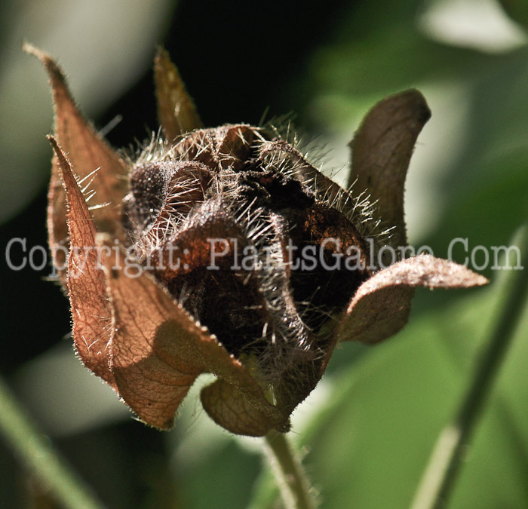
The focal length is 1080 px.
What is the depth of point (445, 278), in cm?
7.2
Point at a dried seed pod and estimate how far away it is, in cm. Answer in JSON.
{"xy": [229, 254], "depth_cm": 7.8}
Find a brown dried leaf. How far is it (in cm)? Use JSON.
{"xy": [85, 279], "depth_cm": 7.9}
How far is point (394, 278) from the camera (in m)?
0.073
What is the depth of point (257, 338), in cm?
8.1
